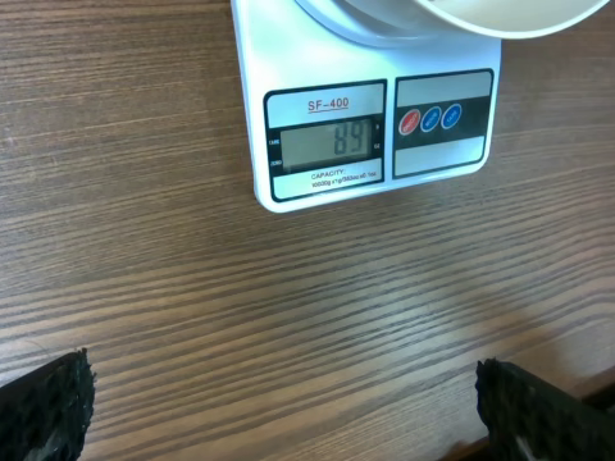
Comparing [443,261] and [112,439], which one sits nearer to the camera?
[112,439]

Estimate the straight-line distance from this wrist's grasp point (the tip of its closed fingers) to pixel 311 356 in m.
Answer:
0.18

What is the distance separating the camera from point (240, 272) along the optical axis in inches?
9.21

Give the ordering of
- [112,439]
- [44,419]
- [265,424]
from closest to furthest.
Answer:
[44,419]
[112,439]
[265,424]

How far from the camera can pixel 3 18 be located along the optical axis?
16.5 cm

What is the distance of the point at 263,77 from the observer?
0.19m

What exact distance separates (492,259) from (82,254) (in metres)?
0.27

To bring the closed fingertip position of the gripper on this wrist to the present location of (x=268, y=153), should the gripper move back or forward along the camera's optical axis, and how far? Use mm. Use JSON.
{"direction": "forward", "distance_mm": 109}

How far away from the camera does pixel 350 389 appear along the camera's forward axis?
28.6 cm

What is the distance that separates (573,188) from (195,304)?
29.1 centimetres

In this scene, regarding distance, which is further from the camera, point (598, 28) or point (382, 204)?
point (598, 28)

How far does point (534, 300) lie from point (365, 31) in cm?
25.8

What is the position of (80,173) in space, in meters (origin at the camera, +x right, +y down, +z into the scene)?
(-0.106, -0.027, 0.190)

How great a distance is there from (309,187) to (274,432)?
16.4 cm

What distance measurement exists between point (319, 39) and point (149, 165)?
102mm

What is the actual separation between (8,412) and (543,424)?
0.308 ft

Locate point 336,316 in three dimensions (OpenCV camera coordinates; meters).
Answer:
(0.018, 0.055, 0.267)

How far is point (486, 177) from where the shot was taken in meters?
0.29

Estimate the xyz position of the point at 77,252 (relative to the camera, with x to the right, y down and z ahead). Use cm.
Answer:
(-11.2, 1.1, 19.8)

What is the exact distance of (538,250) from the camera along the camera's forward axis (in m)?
0.32

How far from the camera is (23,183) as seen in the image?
0.18 metres

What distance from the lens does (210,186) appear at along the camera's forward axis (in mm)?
216

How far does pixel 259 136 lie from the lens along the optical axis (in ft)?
0.66

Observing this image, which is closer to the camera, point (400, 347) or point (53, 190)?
point (53, 190)

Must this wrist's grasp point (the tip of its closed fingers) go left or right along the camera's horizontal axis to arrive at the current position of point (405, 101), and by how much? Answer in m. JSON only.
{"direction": "right", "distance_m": 0.056}

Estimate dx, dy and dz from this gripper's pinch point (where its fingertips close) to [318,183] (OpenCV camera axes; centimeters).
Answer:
(0.9, -5.8, 12.6)

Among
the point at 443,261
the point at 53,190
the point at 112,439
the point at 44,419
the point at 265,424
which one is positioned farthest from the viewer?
the point at 443,261
